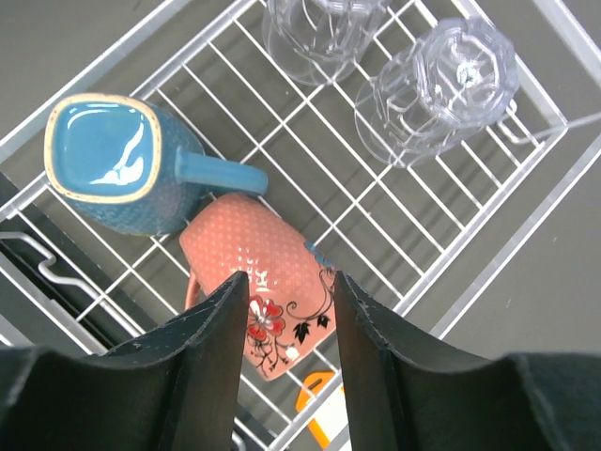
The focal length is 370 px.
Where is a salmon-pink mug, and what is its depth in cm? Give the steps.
Location: (235, 235)
Opposite edges: (191, 223), (321, 341)
Apparent span = sqrt((321 - 191)^2 + (341 - 223)^2) = 176 px
Actual span ≈ 10.3 cm
Distance = focal length * actual span / apparent span = 370 * 10.3 / 176 = 21.7 cm
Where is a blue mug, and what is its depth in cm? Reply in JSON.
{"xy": [124, 162], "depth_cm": 16.5}
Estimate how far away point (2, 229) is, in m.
0.27
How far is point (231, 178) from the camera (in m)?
0.20
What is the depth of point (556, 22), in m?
0.26
